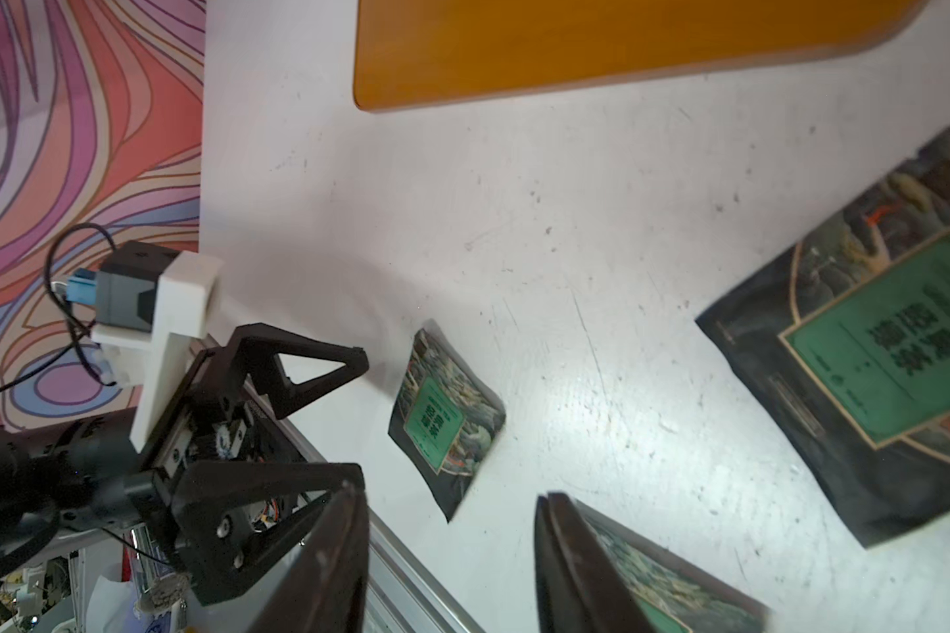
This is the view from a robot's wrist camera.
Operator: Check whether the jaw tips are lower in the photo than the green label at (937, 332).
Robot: Yes.
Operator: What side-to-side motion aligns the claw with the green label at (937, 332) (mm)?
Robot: 135 mm right, approximately.
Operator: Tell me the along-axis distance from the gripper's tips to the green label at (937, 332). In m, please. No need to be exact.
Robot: Approx. 0.04 m.
